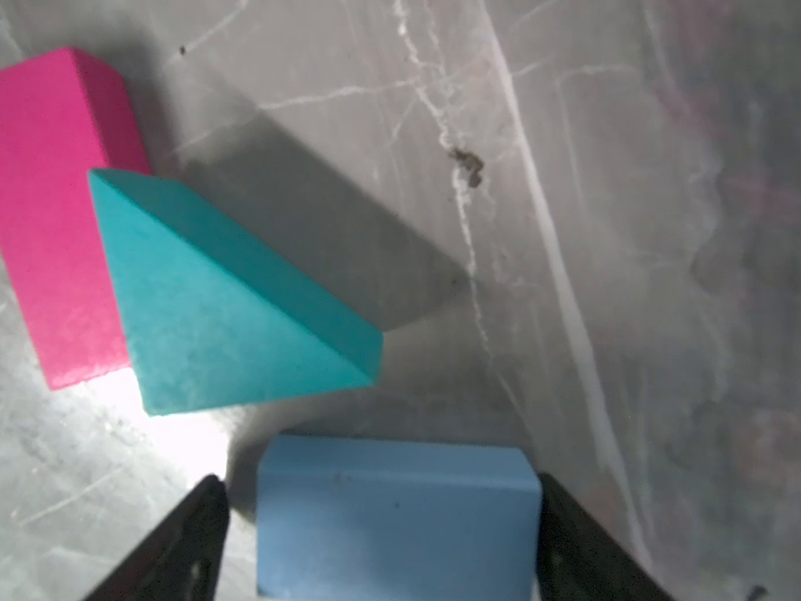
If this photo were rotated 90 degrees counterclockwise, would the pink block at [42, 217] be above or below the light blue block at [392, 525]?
below
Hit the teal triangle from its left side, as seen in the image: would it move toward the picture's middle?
yes
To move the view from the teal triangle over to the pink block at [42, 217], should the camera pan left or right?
left
